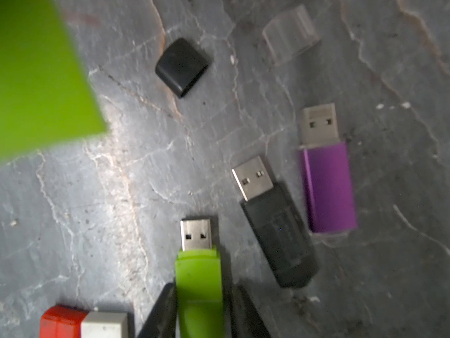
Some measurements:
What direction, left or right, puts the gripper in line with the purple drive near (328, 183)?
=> Right!
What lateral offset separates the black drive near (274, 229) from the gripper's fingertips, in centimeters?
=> It's 2.6 centimeters to the right.
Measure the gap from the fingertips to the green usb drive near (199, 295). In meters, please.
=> Distance is 0.008 meters.
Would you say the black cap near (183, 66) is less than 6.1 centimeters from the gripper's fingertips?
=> no
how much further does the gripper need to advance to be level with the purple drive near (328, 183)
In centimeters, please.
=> Estimated 1.0 centimeters.
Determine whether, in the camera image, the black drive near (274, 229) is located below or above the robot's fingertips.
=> In the camera image, the black drive near (274, 229) is above the robot's fingertips.
